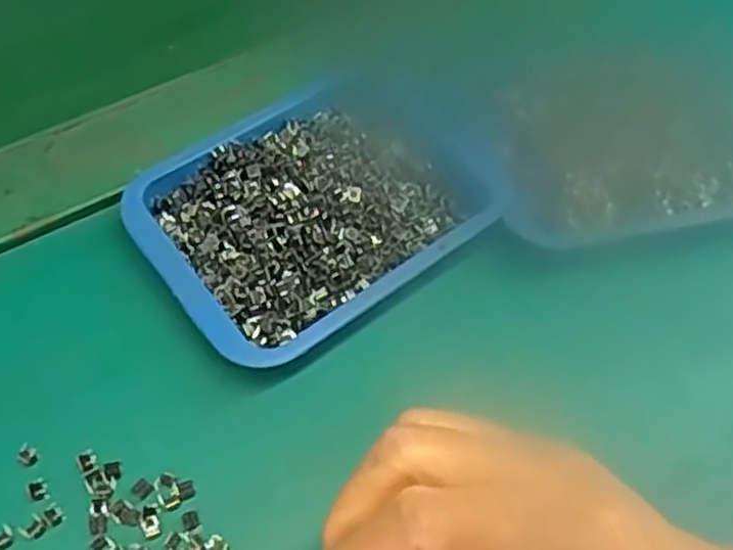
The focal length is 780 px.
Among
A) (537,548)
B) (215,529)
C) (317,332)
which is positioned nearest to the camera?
(537,548)

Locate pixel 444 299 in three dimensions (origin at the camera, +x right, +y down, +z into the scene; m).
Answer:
(0.034, 0.010, 0.341)

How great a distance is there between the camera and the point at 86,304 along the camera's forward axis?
0.343 m

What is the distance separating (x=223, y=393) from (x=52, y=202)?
130 millimetres

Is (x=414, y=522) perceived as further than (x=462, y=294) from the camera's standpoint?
No

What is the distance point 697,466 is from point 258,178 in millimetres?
228

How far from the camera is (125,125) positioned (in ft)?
1.277

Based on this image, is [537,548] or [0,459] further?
[0,459]

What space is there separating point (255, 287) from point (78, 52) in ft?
0.655

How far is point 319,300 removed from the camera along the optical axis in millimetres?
341

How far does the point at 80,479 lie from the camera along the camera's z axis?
303 millimetres

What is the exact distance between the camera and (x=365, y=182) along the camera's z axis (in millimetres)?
362

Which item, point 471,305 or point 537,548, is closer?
point 537,548

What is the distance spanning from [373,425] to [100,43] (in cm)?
27.3

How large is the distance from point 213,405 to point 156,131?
0.150 m

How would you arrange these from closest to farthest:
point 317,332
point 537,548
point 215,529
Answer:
1. point 537,548
2. point 215,529
3. point 317,332

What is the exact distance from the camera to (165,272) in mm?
332

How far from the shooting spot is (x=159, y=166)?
1.174 feet

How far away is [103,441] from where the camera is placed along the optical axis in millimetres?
312

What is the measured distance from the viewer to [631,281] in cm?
37.3

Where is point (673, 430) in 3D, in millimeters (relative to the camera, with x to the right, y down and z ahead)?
(130, 66, 339)

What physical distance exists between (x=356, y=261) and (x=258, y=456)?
0.096 metres

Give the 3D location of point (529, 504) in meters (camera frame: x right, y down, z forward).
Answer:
(0.038, 0.054, 0.187)
